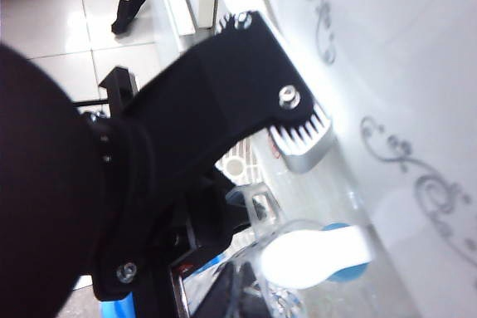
In image terms, is the vertical switch at (311, 256) left of the end effector? (Y/N)
=> N
how much further forward from the gripper tips to the vertical switch at (311, 256)
Answer in millimeters.
=> Approx. 34 millimetres.
